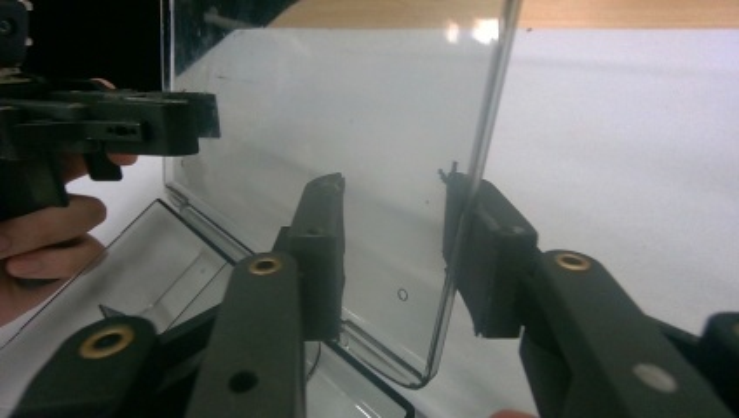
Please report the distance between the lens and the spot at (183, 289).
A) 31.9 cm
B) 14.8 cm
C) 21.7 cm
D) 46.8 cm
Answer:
C)
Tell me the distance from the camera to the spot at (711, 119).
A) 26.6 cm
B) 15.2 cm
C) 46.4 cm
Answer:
B)
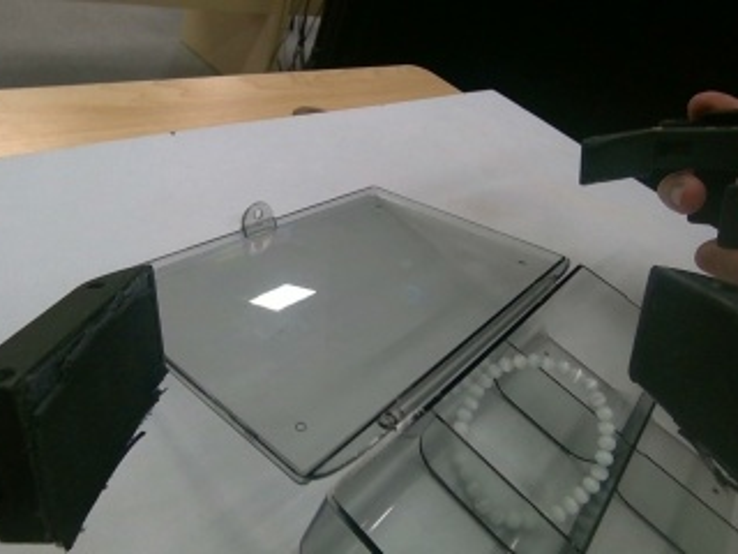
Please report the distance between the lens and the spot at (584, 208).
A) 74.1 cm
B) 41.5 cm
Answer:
B)
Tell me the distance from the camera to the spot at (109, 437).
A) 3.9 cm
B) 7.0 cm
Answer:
B)
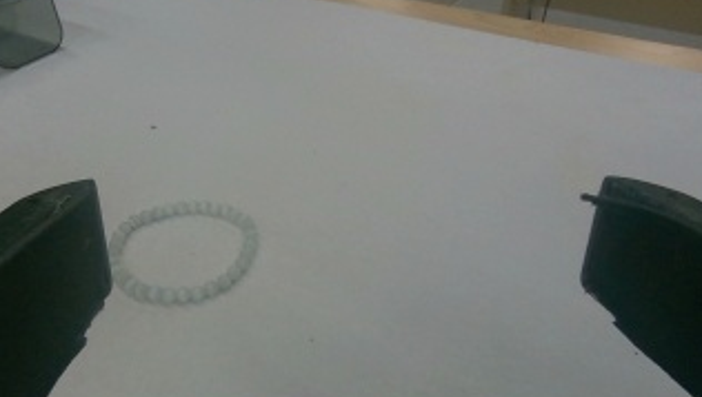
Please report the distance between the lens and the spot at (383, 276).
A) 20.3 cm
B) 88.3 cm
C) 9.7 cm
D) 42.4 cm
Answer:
A)
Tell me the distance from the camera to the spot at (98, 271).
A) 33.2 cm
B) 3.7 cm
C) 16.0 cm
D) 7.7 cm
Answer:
D)
